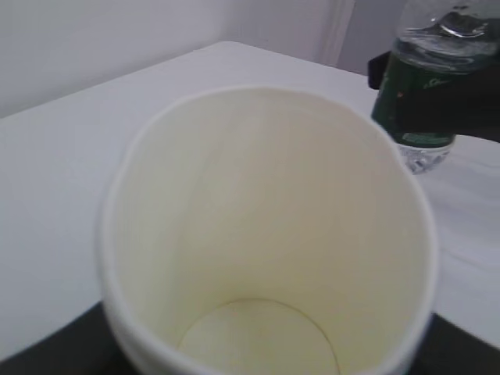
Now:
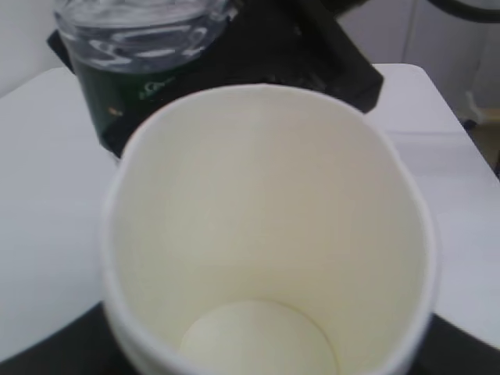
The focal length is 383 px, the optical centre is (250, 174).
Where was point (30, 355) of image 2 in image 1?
on the gripper
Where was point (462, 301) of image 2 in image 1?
out of view
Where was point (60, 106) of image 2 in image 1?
[229, 74]
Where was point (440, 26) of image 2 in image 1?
out of view
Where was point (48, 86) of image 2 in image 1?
[217, 56]
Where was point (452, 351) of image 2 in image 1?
on the gripper
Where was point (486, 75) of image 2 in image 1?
out of view
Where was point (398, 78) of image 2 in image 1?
out of view
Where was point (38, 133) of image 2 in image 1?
[215, 89]
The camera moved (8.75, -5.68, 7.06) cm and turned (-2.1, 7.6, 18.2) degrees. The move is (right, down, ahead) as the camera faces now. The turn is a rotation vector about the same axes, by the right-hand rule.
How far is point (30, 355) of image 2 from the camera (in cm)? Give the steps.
Match in image 1: it moves with the camera, so can't triangulate
Estimated depth ~ 6.7 cm
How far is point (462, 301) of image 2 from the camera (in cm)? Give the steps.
Match in image 1: out of view, so can't triangulate
Estimated depth ~ 22.7 cm
